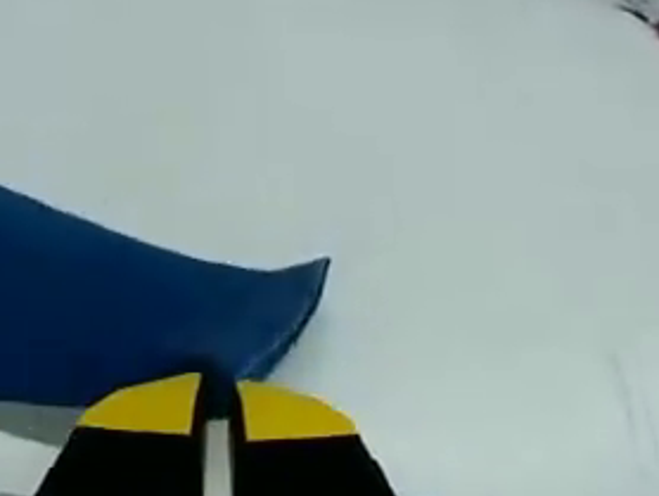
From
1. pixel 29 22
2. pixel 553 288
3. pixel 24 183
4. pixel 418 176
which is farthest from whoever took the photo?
pixel 29 22

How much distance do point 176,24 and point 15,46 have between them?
0.408 ft

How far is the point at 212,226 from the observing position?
0.732ft

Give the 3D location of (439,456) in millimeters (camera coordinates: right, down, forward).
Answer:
(45, 79, 177)

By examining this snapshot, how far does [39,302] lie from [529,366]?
208 mm

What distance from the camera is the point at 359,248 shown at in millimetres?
233

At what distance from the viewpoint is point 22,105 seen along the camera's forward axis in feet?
0.816

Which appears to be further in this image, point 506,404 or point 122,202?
point 122,202

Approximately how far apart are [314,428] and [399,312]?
123 millimetres

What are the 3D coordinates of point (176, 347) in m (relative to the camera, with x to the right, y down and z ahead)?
(-0.054, 0.038, 0.177)

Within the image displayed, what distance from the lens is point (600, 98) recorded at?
1.254ft

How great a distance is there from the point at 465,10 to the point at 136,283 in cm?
41.3

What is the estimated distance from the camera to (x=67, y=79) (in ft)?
0.890

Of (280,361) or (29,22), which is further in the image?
(29,22)

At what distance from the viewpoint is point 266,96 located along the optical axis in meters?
0.295

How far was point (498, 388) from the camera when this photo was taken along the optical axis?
0.199m

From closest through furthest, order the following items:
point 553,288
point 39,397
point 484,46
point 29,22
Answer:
point 39,397 < point 553,288 < point 29,22 < point 484,46

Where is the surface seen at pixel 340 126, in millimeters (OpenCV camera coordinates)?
(7, -69, 286)

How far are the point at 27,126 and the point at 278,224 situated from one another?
0.155 metres

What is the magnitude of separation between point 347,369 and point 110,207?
0.424ft

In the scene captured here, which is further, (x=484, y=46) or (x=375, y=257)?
(x=484, y=46)

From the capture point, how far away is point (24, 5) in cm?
32.7

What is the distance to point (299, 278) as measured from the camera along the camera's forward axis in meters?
0.206
